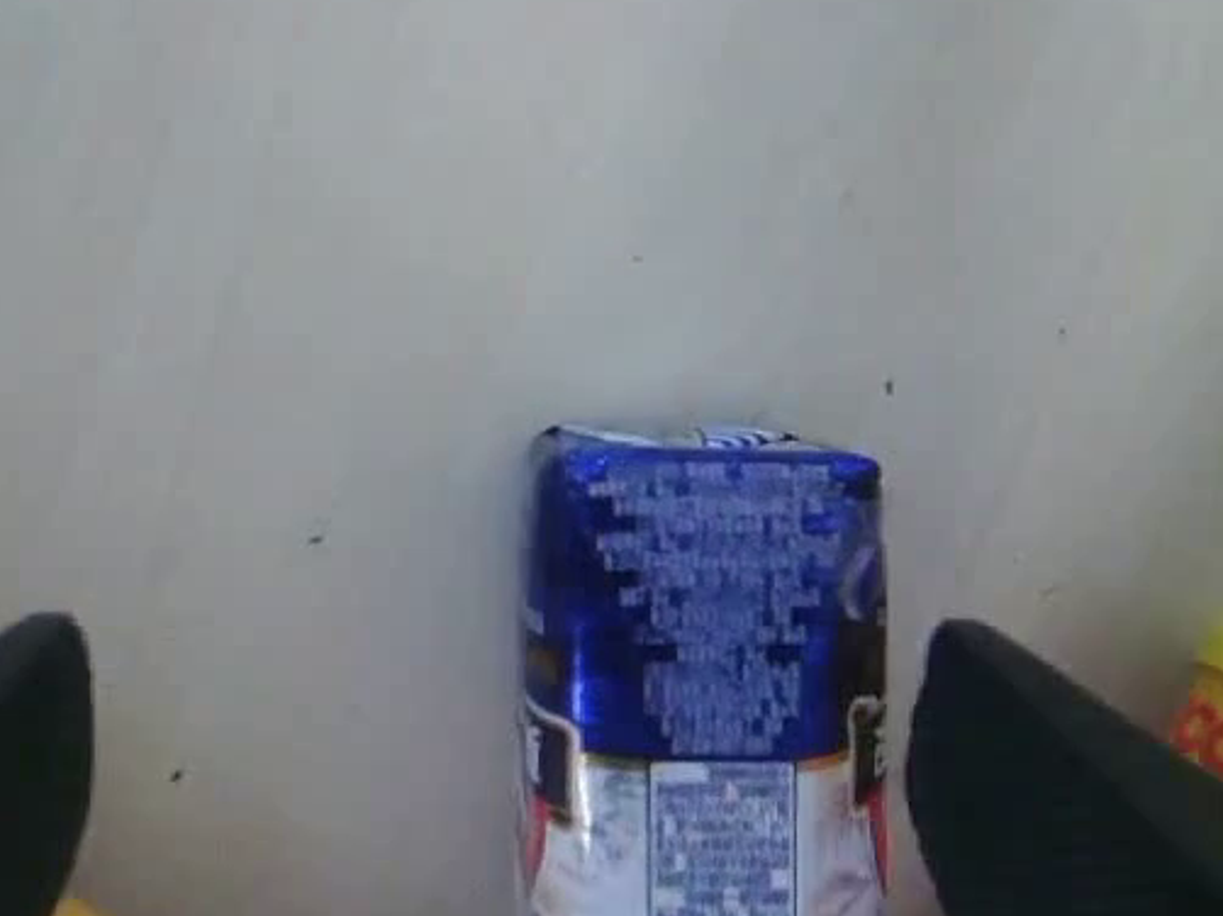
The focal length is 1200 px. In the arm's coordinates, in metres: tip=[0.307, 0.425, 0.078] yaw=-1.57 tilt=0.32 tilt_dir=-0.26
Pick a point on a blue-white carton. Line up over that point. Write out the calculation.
Blue-white carton: pixel (710, 697)
Going straight down, the gripper lands at: (474, 560)
Gap right in the image ≈ 0.024 m
Gap up in the image ≈ -0.005 m
Image right, in the arm's axes = (cos(yaw), sin(yaw)) = (cos(-1.57), sin(-1.57)) = (0.001, -1.000)
Image up, in the arm's axes = (-sin(yaw), cos(yaw)) = (1.000, 0.001)
Move = gap right × image right + gap up × image up = 0.024 × (0.001, -1.000) + (-0.005) × (1.000, 0.001) = (-0.005, -0.024) m
New position = tip + move = (0.307, 0.425) + (-0.005, -0.024) = (0.302, 0.401) m
Distance to move = √((-0.005)² + (-0.024)²) = 0.025 m
Lined up already (within 0.02 m)? 0.025 ≥ 0.02, so no
